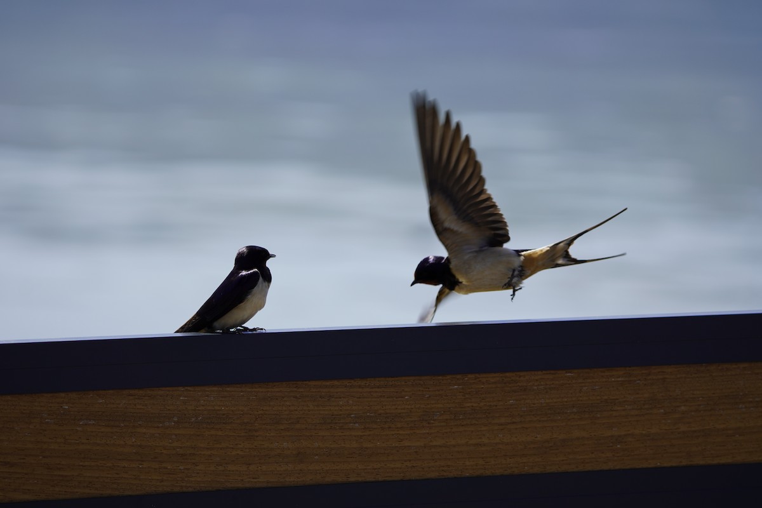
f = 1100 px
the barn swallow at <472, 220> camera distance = 862 mm
